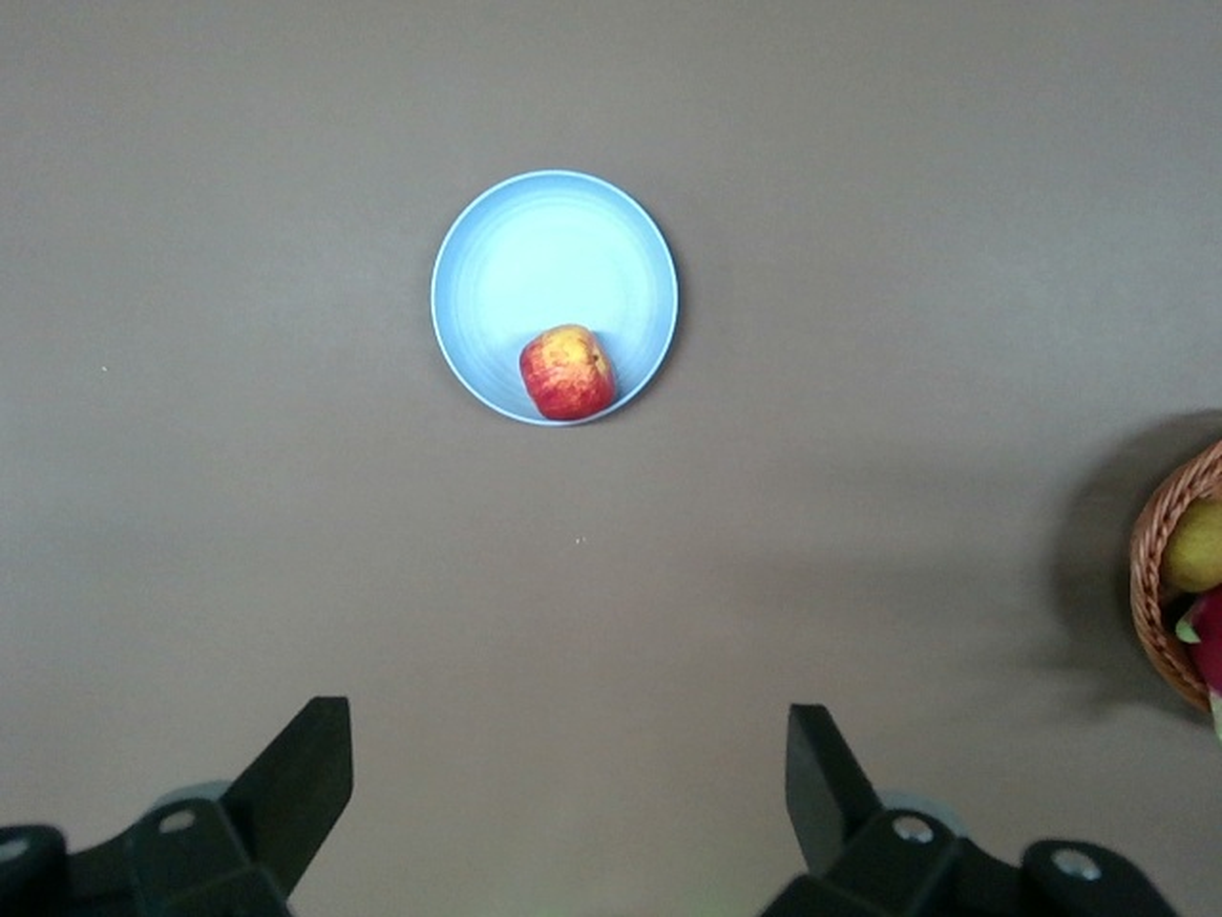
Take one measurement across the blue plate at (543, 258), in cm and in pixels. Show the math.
Physical span ≈ 19.8 cm
Edge pixels: (432, 298), (676, 298)
Span in the image = 676 - 432 = 244 px
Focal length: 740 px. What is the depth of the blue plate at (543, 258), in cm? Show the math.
Depth = focal length · physical span / span in the image = 740 · 19.8 / 244 = 60.0 cm
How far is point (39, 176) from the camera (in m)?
0.64
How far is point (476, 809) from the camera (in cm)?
68.7
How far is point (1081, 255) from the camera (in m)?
0.57
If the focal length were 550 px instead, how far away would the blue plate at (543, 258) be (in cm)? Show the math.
Depth = focal length · physical span / span in the image = 550 · 19.8 / 244 = 44.6 cm
